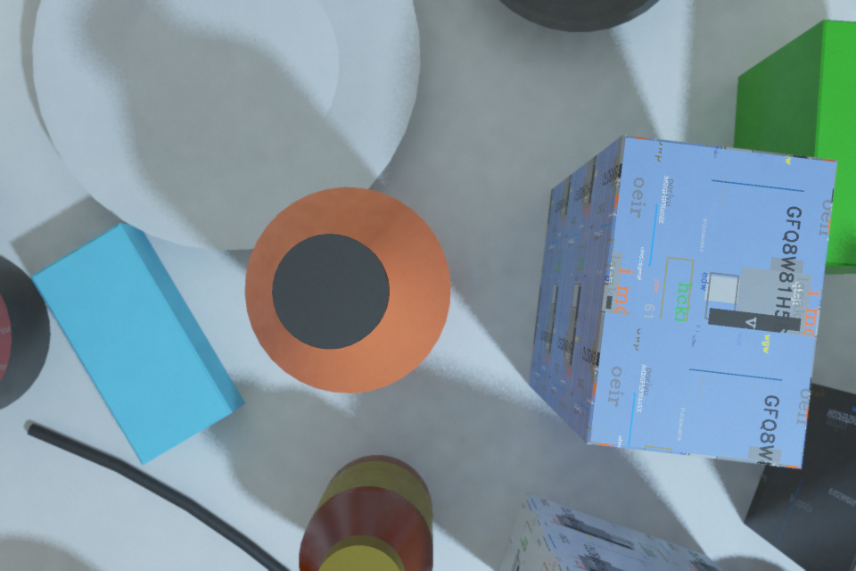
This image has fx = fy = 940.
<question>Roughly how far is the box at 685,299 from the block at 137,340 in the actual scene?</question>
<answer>23.1 cm</answer>
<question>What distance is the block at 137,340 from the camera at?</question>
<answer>39.2 cm</answer>
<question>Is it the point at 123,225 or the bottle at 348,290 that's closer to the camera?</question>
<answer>the bottle at 348,290</answer>
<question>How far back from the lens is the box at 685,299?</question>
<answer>26.7 cm</answer>
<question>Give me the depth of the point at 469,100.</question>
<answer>42.3 cm</answer>
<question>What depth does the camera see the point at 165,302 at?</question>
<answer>39.2 cm</answer>
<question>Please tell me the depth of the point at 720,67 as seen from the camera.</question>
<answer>42.3 cm</answer>
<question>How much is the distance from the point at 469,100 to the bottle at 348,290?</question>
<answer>20.2 cm</answer>
